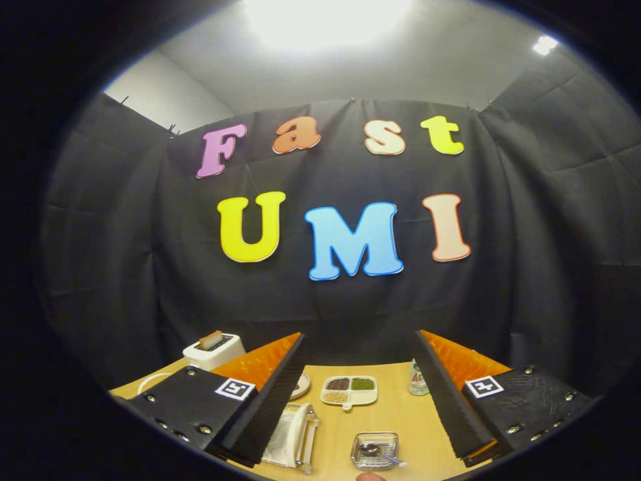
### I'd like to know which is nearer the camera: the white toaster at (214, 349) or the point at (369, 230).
the white toaster at (214, 349)

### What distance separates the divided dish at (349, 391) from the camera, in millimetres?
475 mm

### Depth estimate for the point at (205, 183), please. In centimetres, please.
88.0 cm

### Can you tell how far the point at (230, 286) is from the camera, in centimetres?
81.9 cm

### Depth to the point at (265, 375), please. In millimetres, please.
91 mm

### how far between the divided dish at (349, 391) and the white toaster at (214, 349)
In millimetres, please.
416 mm

